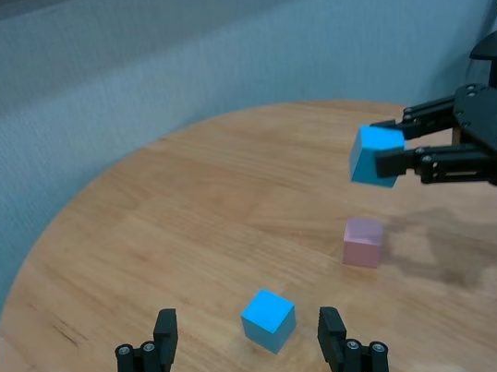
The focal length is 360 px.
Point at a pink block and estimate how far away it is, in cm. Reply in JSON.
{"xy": [363, 234], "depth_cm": 30.9}
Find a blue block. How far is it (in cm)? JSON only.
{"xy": [269, 321], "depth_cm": 26.4}
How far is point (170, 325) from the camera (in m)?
0.159
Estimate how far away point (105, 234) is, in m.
0.417
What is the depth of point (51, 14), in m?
0.411
